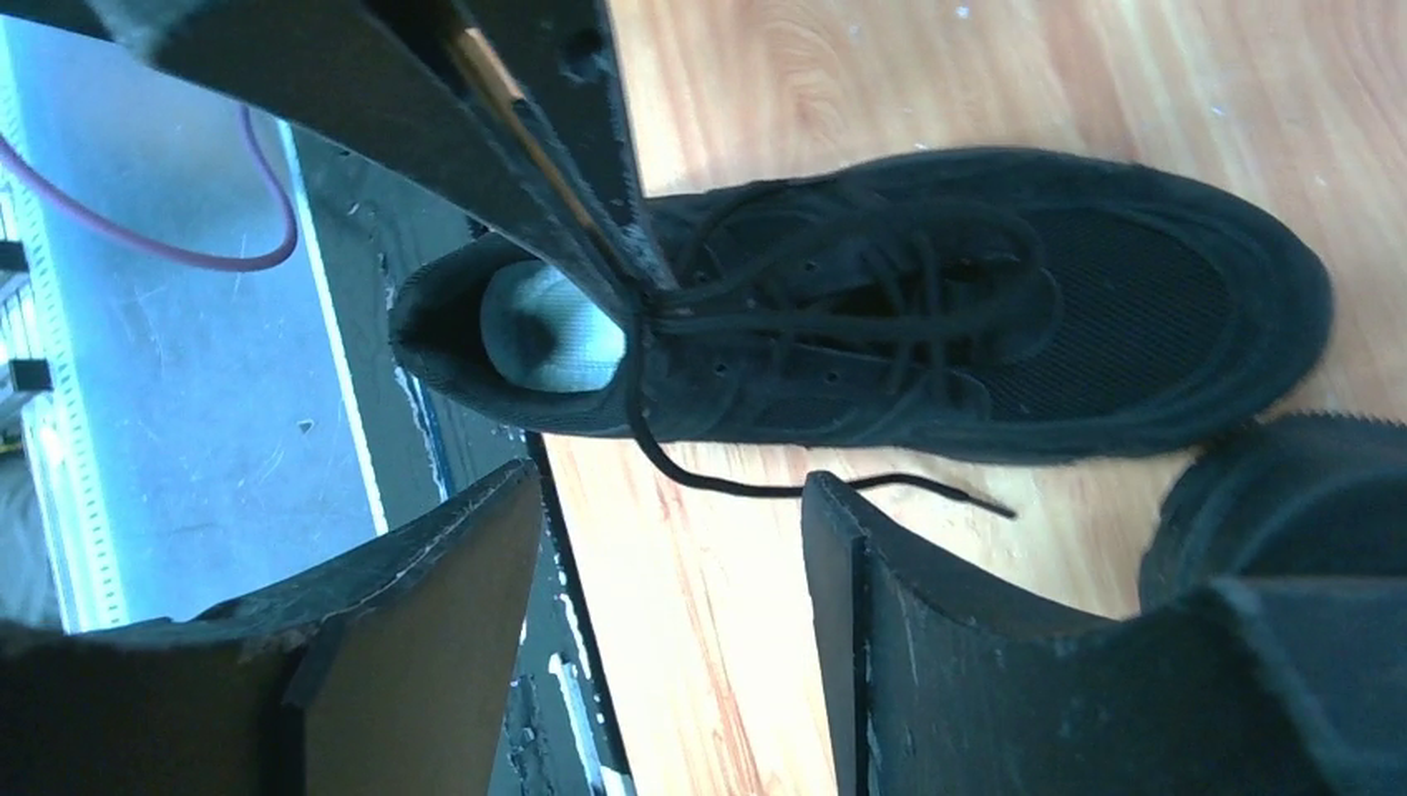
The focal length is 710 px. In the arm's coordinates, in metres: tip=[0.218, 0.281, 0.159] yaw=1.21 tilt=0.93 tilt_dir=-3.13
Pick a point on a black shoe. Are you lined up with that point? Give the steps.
Black shoe: at (979, 305)
Spot straight below the gripper: (787, 446)
Gap right in the picture ≈ 0.054 m
Gap up in the picture ≈ 0.039 m
Picture right, in the arm's axes = (cos(yaw), sin(yaw)) = (cos(1.21), sin(1.21)) = (0.353, 0.936)
Picture up, in the arm's axes = (-sin(yaw), cos(yaw)) = (-0.936, 0.353)
Move = gap right × picture right + gap up × picture up = 0.054 × (0.353, 0.936) + 0.039 × (-0.936, 0.353) = (-0.017, 0.064) m
Target = tip + move = (0.218, 0.281) + (-0.017, 0.064) = (0.201, 0.345) m
Distance to move = √((-0.017)² + 0.064²) = 0.066 m
Lined up (within 0.02 m)? 0.066 ≥ 0.02, so no
